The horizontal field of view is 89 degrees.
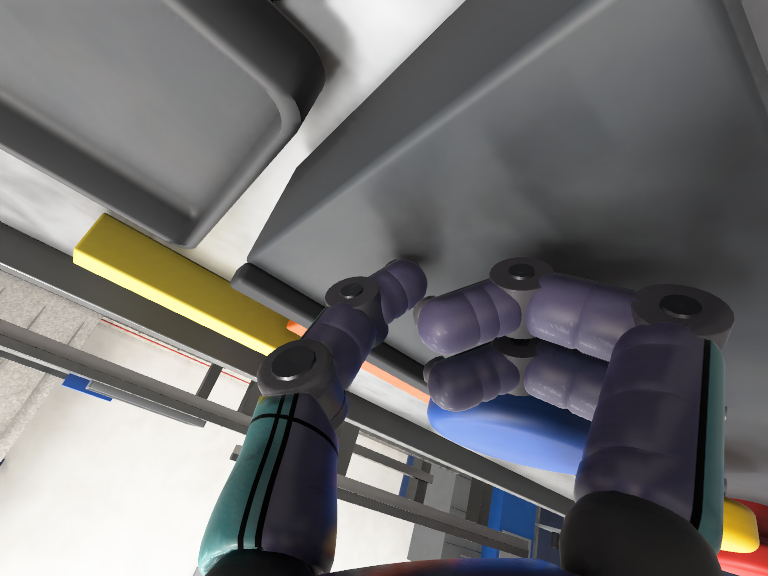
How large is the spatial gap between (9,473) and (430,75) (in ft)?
19.355

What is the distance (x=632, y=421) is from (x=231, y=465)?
6225 mm

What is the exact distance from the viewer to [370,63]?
110 millimetres

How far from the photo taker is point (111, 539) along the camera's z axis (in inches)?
174.56

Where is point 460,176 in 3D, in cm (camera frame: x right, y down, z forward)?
(1.4, -2.0, 7.0)

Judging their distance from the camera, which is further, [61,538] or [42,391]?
[61,538]

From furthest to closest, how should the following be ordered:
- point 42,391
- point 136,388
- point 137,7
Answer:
point 42,391
point 136,388
point 137,7

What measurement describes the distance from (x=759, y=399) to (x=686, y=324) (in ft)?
0.291

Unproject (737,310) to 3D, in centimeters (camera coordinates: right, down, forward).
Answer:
(7.1, 0.5, 7.9)

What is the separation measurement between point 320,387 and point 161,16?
11.6 cm

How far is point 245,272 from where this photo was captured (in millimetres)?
122

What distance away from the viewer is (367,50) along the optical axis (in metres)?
0.107

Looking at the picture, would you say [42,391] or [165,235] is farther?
[42,391]

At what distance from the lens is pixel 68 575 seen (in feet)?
13.644

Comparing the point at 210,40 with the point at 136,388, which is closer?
the point at 210,40

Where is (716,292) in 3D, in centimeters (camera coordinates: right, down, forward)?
(6.5, 0.1, 7.6)

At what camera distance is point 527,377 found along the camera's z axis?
0.072 meters

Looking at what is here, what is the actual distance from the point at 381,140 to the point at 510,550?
131.27 inches

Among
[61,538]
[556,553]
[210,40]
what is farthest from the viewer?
[556,553]

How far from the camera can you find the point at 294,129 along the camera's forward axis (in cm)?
10.6

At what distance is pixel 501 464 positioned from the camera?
0.610 metres

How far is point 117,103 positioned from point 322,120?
0.081 m

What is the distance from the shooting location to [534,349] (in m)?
0.073
